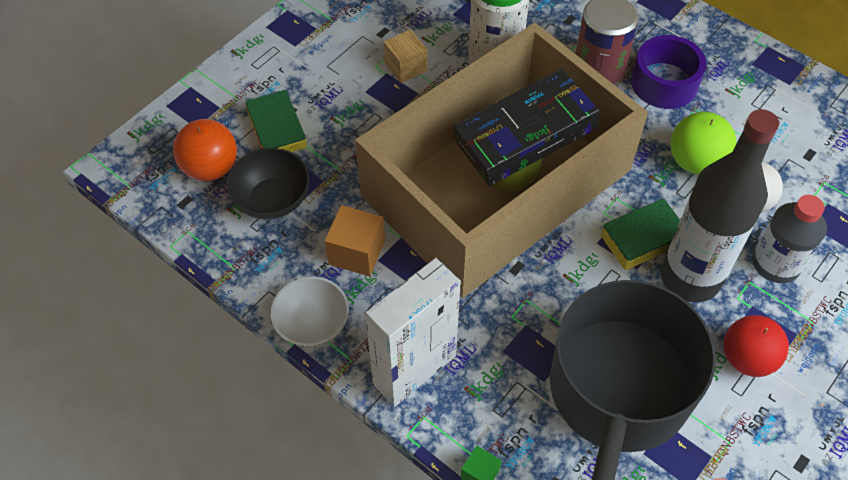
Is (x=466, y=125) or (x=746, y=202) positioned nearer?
(x=746, y=202)

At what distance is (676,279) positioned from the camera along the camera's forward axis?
3.781 feet

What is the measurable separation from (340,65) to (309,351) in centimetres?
45.3

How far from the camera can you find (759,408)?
1.099 m

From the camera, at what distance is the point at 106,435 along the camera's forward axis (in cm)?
187.3

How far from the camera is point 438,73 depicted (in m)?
1.371

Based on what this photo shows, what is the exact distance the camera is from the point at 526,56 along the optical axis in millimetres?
1279

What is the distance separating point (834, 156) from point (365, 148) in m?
0.638

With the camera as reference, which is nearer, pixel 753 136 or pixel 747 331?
pixel 753 136

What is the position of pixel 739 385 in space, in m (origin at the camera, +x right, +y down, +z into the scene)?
(0.366, 0.169, 1.114)

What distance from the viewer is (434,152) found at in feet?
4.217

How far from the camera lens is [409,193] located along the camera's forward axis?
111.6 cm

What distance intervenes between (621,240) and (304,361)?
0.414 m

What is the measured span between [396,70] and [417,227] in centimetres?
29.8

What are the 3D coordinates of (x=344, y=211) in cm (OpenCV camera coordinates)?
(-9.8, -3.5, 117.8)

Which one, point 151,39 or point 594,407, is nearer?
point 594,407

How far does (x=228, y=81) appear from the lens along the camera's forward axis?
1.364 m
